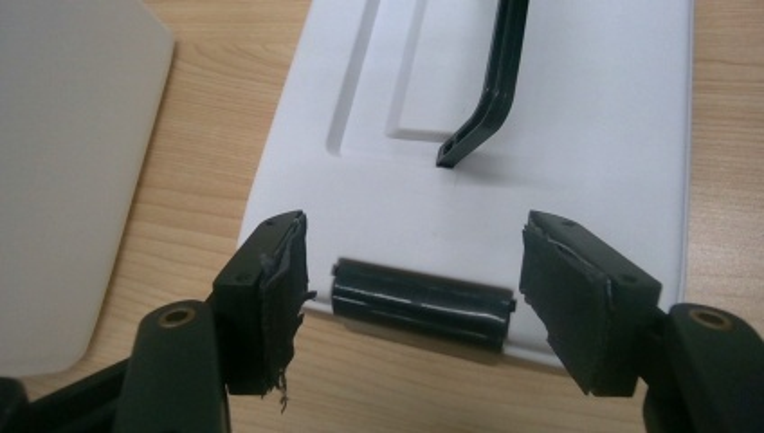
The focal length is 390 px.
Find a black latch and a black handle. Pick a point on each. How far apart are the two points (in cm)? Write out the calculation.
Black latch: at (424, 304), depth ≈ 14.6 cm
Black handle: at (491, 92), depth ≈ 12.3 cm
Gap in the image plane ≈ 7.4 cm
Depth gap = 14.6 - 12.3 = 2.3 cm
Distance = √(gap in the image plane² + depth gap²) = √(7.4² + 2.3²) = 7.7 cm
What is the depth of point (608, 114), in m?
0.151
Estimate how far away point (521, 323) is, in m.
0.136
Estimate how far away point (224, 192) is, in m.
0.221
